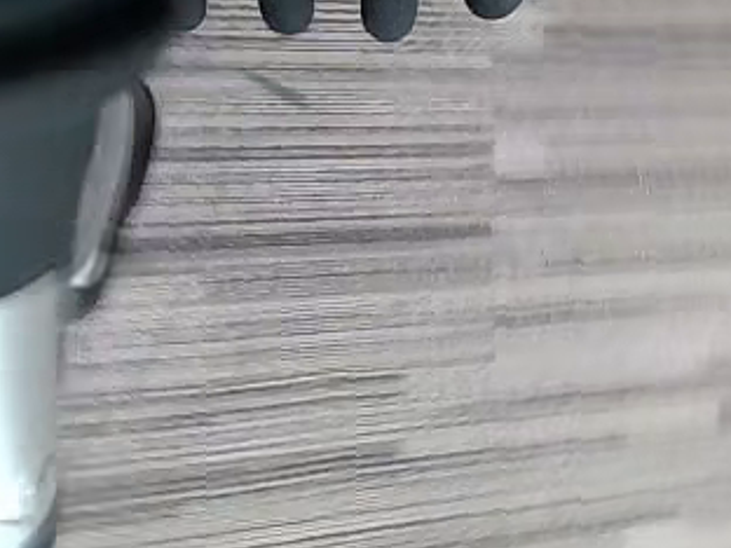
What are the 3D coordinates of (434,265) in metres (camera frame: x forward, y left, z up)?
(0.574, -0.053, 0.008)

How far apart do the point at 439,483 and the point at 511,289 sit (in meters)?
0.17

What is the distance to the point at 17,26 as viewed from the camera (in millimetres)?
59

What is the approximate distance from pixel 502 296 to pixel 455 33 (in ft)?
0.69

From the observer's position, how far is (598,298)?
2.057ft

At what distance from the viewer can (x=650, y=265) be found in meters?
0.64

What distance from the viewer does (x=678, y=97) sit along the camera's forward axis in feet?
2.05

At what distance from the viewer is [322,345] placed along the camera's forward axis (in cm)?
55.4

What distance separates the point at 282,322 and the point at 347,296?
53mm

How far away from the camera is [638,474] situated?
2.182 feet

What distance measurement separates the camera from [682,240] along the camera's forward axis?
0.65 metres

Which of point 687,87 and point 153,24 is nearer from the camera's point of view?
point 153,24

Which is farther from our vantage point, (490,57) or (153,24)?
(490,57)

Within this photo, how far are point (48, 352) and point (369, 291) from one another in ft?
1.49

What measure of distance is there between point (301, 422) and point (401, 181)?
0.645ft

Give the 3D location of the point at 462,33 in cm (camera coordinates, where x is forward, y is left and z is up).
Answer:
(55.6, -7.4, 18.5)

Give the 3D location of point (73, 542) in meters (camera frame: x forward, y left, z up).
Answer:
(0.515, 0.202, -0.184)

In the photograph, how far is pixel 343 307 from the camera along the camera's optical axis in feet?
1.82

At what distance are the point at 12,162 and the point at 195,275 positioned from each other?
0.45 meters

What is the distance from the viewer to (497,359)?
605 mm
